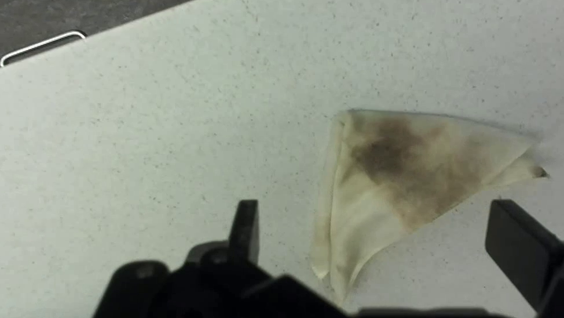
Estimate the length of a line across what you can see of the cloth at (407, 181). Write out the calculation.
Real size ≈ 12.3 cm
Edges: (364, 111), (432, 220)
Apparent size = √((432 - 364)² + (220 - 111)²) = 128 px
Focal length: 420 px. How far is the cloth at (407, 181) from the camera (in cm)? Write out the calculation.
Depth = focal length × real size / apparent size = 420 × 12.3 / 128 = 40.4 cm
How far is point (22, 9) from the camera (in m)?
1.227
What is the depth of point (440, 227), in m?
0.464
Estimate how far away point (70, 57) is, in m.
0.386
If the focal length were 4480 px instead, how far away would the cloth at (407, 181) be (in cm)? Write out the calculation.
Depth = focal length × real size / apparent size = 4480 × 12.3 / 128 = 430.5 cm
